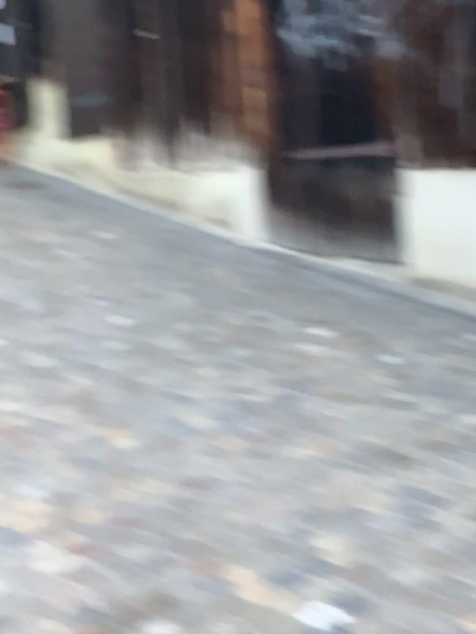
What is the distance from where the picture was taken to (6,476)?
3.80 metres

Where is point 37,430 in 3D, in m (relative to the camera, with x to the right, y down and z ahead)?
(-0.74, 0.42, 4.21)

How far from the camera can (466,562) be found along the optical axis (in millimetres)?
2983

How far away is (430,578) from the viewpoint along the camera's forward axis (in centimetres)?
291

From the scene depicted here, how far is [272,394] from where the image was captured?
4.54 meters

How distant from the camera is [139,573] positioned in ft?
10.1

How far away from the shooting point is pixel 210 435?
409 centimetres

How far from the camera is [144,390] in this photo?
4.65 metres

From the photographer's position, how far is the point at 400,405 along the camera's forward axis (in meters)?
4.33

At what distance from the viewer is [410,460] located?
3.73m
